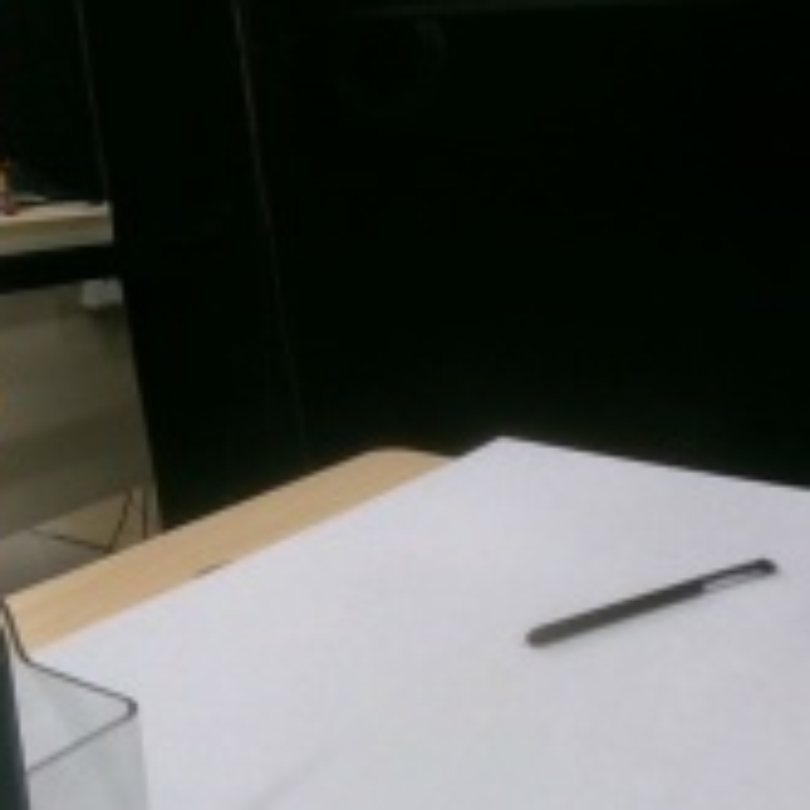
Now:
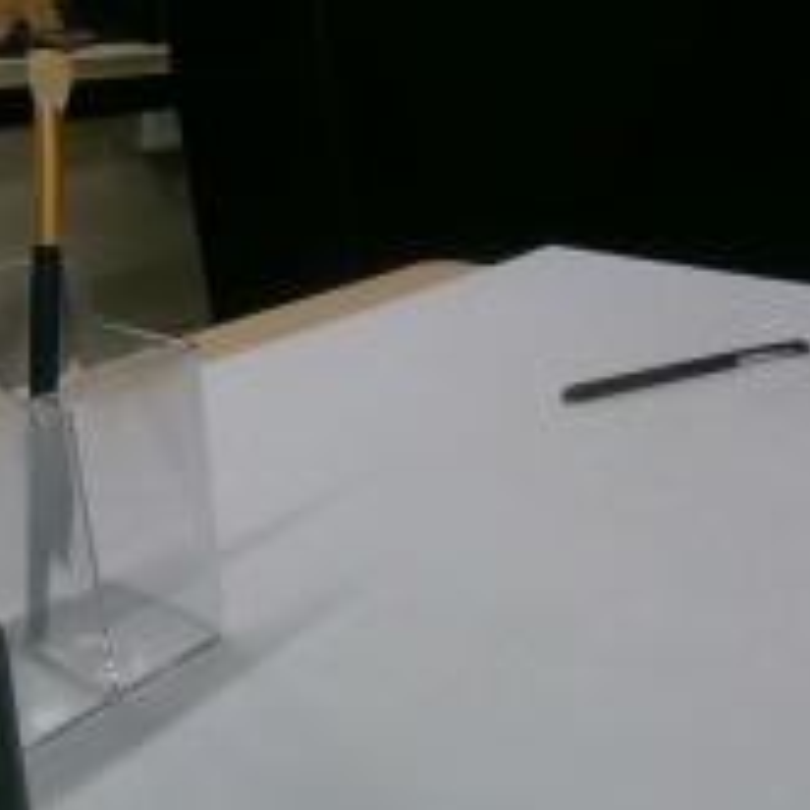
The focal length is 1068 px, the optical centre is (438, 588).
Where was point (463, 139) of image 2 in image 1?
[406, 300]
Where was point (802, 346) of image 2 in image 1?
[770, 566]
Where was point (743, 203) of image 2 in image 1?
[683, 365]
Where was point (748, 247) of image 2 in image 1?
[689, 406]
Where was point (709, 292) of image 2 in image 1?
[666, 495]
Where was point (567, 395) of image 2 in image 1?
[531, 638]
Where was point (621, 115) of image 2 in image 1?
[559, 280]
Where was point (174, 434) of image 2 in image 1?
[111, 809]
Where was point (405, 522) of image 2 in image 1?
out of view
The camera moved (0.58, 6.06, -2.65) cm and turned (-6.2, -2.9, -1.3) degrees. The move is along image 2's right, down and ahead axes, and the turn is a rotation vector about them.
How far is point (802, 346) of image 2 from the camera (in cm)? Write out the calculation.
In image 1: (770, 566)
Lens distortion: small
Corrected for the turn = (770, 566) rotated by (6.2, 2.9, 1.3) degrees = (835, 457)
Parallax in y = 457 - 346 = 111 px
Pixels from centre = 457 - 588 = -131 px
Depth = (focal length * move down - pixels from centre * move ahead) / parallax = (1068 * 6.06 - (-131) * (-2.65)) / 111 = (6472.08 - 347.15) / 111 = 6124.93 / 111 = 55.2 cm
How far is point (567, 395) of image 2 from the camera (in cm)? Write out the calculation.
In image 1: (531, 638)
Lens distortion: small
Corrected for the turn = (531, 638) rotated by (6.2, 2.9, 1.3) degrees = (586, 525)
Parallax in y = 525 - 395 = 130 px
Pixels from centre = 525 - 588 = -63 px
Depth = (focal length * move down - pixels from centre * move ahead) / parallax = (1068 * 6.06 - (-63) * (-2.65)) / 130 = (6472.08 - 166.95) / 130 = 6305.13 / 130 = 48.5 cm
